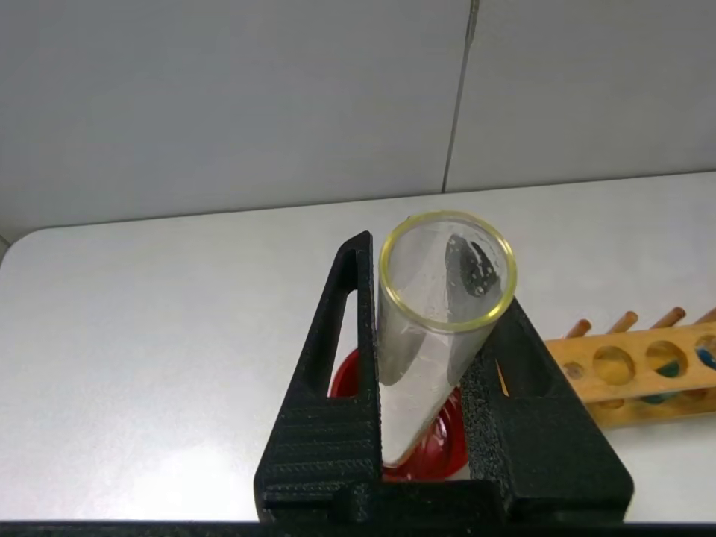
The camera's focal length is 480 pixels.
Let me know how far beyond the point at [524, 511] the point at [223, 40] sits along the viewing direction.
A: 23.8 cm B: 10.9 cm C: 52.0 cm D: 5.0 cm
A
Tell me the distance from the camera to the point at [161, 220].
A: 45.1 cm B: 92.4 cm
A
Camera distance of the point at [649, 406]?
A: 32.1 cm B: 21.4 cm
A
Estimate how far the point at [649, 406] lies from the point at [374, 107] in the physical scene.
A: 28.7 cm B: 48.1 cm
A
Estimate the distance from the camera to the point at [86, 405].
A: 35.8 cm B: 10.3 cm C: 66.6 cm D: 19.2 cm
A
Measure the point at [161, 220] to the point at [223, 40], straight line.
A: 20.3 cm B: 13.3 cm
A
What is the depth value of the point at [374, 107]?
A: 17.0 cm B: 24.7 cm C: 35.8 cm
C
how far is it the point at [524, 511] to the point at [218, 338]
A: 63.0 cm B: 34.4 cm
B
